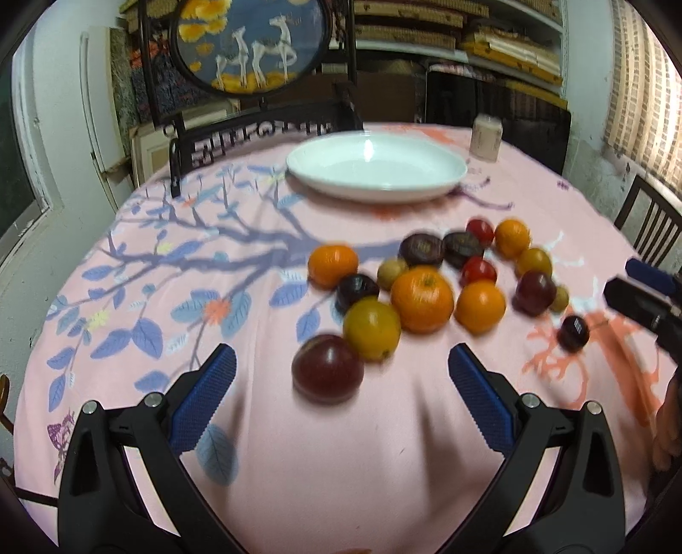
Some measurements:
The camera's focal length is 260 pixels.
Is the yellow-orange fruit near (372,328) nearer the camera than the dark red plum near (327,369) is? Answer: No.
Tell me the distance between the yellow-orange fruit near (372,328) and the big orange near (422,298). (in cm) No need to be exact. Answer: 4 cm.
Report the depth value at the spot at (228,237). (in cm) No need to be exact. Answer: 26 cm.
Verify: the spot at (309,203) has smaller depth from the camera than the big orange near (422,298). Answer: No.
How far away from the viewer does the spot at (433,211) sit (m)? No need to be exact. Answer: 0.29 m.
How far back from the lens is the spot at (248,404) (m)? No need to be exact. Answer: 0.14 m.
